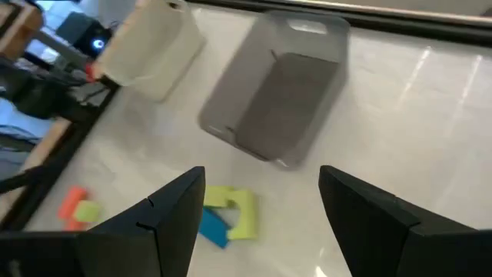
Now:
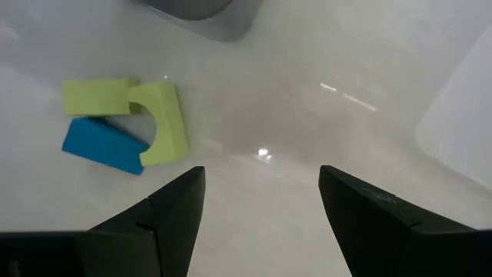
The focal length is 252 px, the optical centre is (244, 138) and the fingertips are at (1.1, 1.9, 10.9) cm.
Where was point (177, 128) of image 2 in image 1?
[252, 218]
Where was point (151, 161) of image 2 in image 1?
[232, 236]
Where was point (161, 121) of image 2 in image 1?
[243, 210]
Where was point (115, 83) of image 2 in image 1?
[222, 188]
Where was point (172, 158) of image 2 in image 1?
[246, 236]
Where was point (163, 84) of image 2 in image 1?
[248, 190]
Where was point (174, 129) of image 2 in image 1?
[249, 217]
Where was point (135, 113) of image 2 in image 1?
[231, 208]
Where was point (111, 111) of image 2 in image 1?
[214, 203]
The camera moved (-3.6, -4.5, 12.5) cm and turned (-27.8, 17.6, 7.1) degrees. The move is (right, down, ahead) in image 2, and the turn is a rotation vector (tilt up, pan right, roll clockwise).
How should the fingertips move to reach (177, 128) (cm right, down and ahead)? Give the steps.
Same point in image 1: (252, 218)
Lens distortion: small
Corrected for the turn = (252, 218) rotated by (27.8, -17.6, -7.1) degrees = (175, 96)
Parallax in y = 96 - 128 = -32 px
Pixels from centre = 96 - 138 = -42 px
Depth = (focal length * move down - pixels from centre * move ahead) / parallax = (252 * (-4.5) - (-42) * 12.5) / (-32) = (-1134 - (-525)) / (-32) = -609 / (-32) = 19.0 cm
Right of the camera = (x - centre x) * depth / focal length = (177 - 244) * 19.0 / 252 = -5.1 cm
Down from the camera = (y - centre y) * depth / focal length = (128 - 138) * 19.0 / 252 = -0.8 cm
From the fingertips = (right, down, depth) - fingertips = (-5.1, -0.8, 19.0) - (1.1, 1.9, 10.9) = (-6.2, -2.7, 8.1) cm
If I closed now, would that point be between the fingertips? no
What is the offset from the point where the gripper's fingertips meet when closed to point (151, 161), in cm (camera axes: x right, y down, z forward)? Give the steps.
Same point in image 1: (232, 236)
Lens distortion: small
Corrected for the turn = (232, 236) rotated by (27.8, -17.6, -7.1) degrees = (158, 116)
Parallax in y = 116 - 161 = -45 px
Pixels from centre = 116 - 138 = -22 px
Depth = (focal length * move down - pixels from centre * move ahead) / parallax = (252 * (-4.5) - (-22) * 12.5) / (-45) = (-1134 - (-275)) / (-45) = -859 / (-45) = 19.1 cm
Right of the camera = (x - centre x) * depth / focal length = (151 - 244) * 19.1 / 252 = -7.0 cm
Down from the camera = (y - centre y) * depth / focal length = (161 - 138) * 19.1 / 252 = 1.7 cm
From the fingertips = (right, down, depth) - fingertips = (-7.0, 1.7, 19.1) - (1.1, 1.9, 10.9) = (-8.1, -0.2, 8.2) cm
If I closed now, would that point be between the fingertips? no
